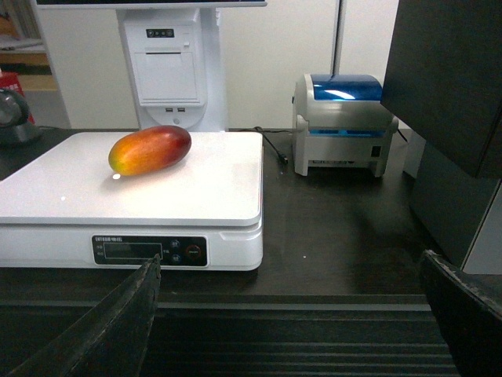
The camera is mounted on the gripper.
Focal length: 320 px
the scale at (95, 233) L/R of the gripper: left
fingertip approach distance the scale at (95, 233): 20.2cm
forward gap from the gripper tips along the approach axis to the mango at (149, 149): 30.3cm
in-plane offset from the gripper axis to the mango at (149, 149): 15.3cm left, then 8.4cm down
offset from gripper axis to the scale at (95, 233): 19.2cm left, then 14.2cm down
